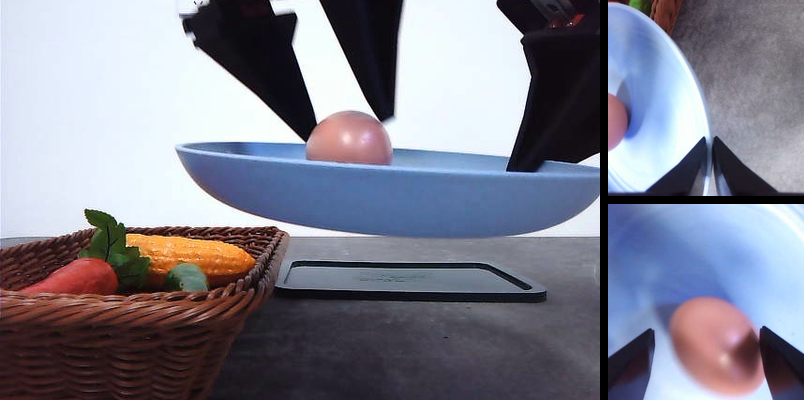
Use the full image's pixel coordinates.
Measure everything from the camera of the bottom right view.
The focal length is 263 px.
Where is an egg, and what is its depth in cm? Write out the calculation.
Position in the image: (718, 346)
Endpoints: (695, 298), (740, 395)
Size in the image = √((740 - 695)² + (395 - 298)²) = 107 px
Actual size ≈ 5.1 cm
Distance from the camera = focal length · actual size / size in the image = 263 · 5.1 / 107 = 12.5 cm
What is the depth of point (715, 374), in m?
0.119
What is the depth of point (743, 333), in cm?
12.5
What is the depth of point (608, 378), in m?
0.081
